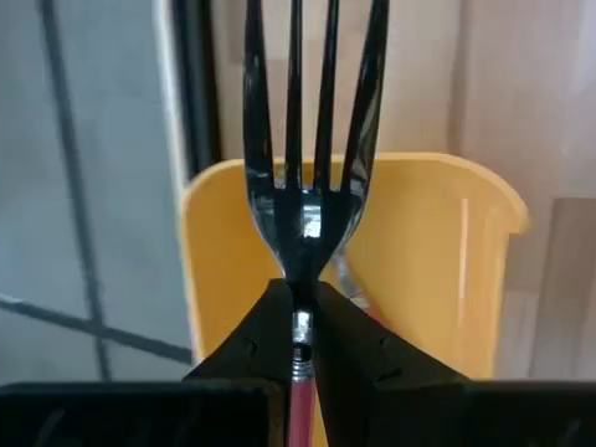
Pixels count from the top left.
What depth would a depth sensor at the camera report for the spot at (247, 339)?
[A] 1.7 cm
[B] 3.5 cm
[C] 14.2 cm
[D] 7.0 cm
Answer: D
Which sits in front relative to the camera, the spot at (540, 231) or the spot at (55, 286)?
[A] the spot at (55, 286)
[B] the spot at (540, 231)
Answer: B
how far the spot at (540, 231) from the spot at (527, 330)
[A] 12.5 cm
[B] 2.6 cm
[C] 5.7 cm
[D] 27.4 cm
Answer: C
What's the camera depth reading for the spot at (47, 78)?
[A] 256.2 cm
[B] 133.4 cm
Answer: B
